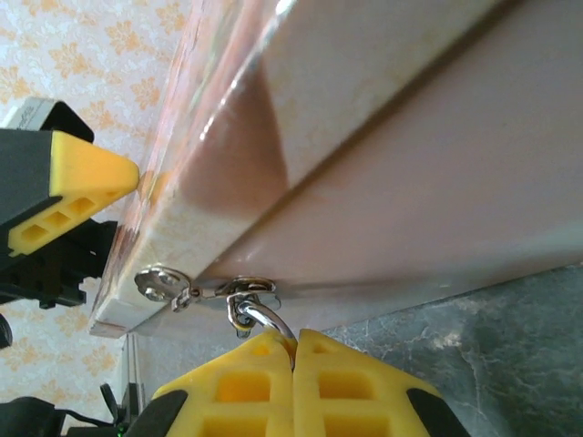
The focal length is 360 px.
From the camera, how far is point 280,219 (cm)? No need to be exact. 6 cm
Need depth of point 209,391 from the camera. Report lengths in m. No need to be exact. 0.06 m
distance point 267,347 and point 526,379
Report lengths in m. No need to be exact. 0.06 m
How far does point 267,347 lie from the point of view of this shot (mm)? 82 mm
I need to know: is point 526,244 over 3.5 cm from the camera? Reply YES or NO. YES
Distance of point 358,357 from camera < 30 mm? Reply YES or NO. NO
